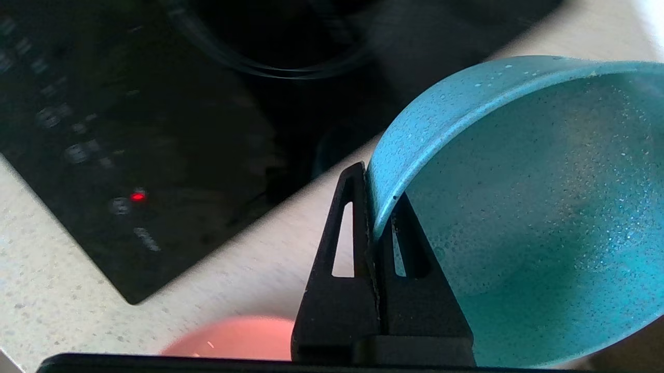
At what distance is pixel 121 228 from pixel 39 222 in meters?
0.064

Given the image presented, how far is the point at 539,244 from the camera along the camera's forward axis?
0.579 feet

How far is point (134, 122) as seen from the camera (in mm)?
260

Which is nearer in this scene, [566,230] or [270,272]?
[566,230]

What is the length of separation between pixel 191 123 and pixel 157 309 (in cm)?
15.6

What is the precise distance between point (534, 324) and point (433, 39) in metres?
0.217

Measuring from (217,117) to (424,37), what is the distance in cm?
17.7

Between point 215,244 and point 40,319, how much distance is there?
6.08 inches

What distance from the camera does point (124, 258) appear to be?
0.269 meters

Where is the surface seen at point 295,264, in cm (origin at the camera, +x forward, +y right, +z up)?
(27.9, -3.1, -6.2)

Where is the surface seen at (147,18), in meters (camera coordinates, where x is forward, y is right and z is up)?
(0.254, -0.141, 0.132)

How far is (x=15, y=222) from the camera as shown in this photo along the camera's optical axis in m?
0.262

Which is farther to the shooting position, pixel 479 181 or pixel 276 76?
pixel 276 76

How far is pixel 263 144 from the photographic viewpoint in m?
0.268

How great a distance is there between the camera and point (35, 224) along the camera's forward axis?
26.3 centimetres

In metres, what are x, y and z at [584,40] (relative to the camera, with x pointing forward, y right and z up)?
(0.289, 0.218, 0.130)

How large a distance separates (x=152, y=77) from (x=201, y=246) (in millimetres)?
137

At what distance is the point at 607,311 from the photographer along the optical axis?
15.6 cm

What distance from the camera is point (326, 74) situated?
0.267m

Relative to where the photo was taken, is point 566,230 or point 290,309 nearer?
point 566,230

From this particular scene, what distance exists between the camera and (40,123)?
0.834 feet
